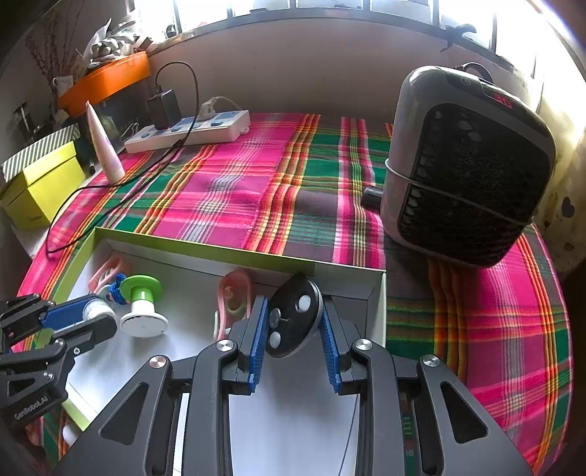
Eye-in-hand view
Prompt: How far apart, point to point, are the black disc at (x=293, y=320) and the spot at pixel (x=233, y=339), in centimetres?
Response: Approximately 3.3 centimetres.

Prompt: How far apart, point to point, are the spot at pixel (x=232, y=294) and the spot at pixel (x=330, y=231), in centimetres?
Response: Approximately 9.2 centimetres.

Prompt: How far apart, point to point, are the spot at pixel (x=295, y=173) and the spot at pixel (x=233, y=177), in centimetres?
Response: Approximately 6.8 centimetres.

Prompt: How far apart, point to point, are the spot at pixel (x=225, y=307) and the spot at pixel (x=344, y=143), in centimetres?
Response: Approximately 25.4 centimetres.

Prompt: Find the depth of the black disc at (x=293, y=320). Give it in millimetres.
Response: Approximately 106 millimetres.

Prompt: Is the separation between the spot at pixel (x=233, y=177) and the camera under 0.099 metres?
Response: No.

